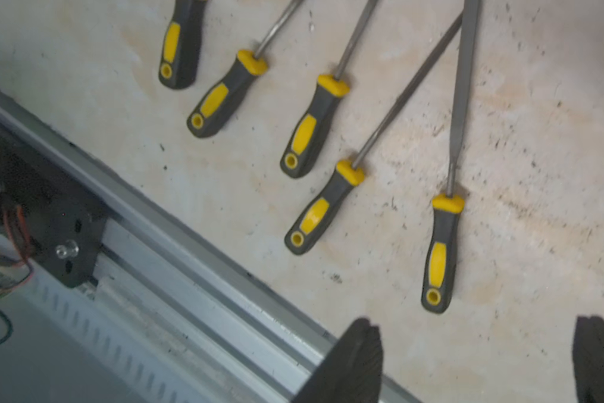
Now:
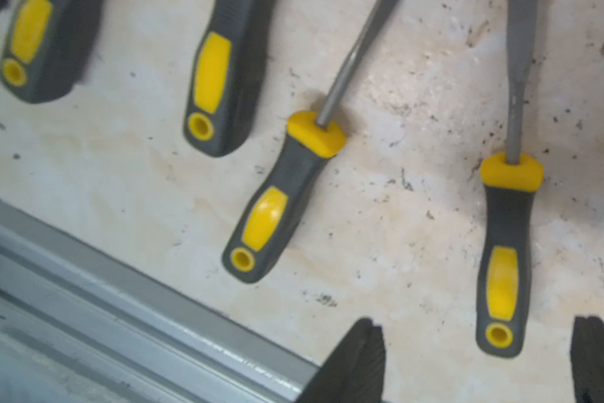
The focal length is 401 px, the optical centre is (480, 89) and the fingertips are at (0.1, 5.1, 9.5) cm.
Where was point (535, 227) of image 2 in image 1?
[460, 237]
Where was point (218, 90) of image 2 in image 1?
[305, 143]
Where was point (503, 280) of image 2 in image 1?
[438, 263]
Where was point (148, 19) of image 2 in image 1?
[269, 101]
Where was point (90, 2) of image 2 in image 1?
[243, 89]
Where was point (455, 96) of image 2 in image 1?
[424, 160]
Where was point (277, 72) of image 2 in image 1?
[333, 137]
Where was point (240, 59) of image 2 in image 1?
[319, 129]
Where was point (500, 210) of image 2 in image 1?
[441, 223]
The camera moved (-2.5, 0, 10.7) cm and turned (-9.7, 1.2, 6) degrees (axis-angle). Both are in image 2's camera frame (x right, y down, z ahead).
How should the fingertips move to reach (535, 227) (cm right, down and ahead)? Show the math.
In image 1: (460, 237)
Lens distortion: small
Without the rotation = (460, 237) rotated by (9.7, -1.2, -6) degrees = (464, 166)
Parallax in x = 464 - 535 = -71 px
Pixels from centre = 464 - 480 = -16 px
Depth = (focal length · move right - pixels from centre · move ahead) / parallax = (401 · (-2.5) - (-16) · 10.7) / (-71) = (-1002.5 - (-171.2)) / (-71) = -831.3 / (-71) = 11.7 cm
Right of the camera ≈ 1.6 cm
Down from the camera ≈ 3.7 cm
From the fingertips = (right, down, depth) - fingertips = (1.6, 3.7, 11.7) - (0.1, 5.1, 9.5) = (1.5, -1.4, 2.2) cm
Between the fingers? no
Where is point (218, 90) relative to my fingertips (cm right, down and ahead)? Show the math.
In image 1: (305, 143)
Lens distortion: small
Without the rotation = (305, 143) rotated by (9.7, -1.2, -6) degrees = (300, 93)
Parallax in x = 300 - 218 = 82 px
Pixels from centre = 300 - 480 = -180 px
Depth = (focal length · move right - pixels from centre · move ahead) / parallax = (401 · (-2.5) - (-180) · 10.7) / 82 = (-1002.5 - (-1926)) / 82 = 923.5 / 82 = 11.3 cm
Right of the camera = (x - centre x) · depth / focal length = (218 - 480) · 11.3 / 401 = -7.4 cm
Down from the camera = (y - centre y) · depth / focal length = (90 - 89) · 11.3 / 401 = 0.0 cm
From the fingertips = (right, down, depth) - fingertips = (-7.4, 0.0, 11.3) - (0.1, 5.1, 9.5) = (-7.5, -5.1, 1.8) cm
Between the fingers? no
